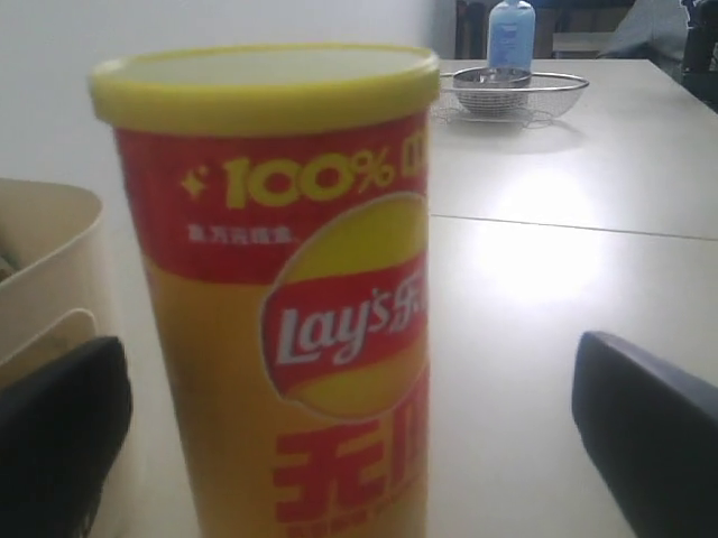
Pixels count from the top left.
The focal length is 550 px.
The nearer to the camera, of pixel (323, 389) and pixel (652, 93), is pixel (323, 389).
Looking at pixel (202, 416) and pixel (512, 241), the one further back is pixel (512, 241).
The distance from the camera to pixel (347, 341) is 0.11 m.
Pixel (580, 516) and pixel (337, 416) are 0.19 m apart.
The camera is separated from pixel (580, 516) by 0.25 m.
From the viewpoint of this photo, pixel (337, 416) is 0.11 m away.
Measured in 3D, the distance from pixel (202, 416) to pixel (347, 341) is 0.04 m.
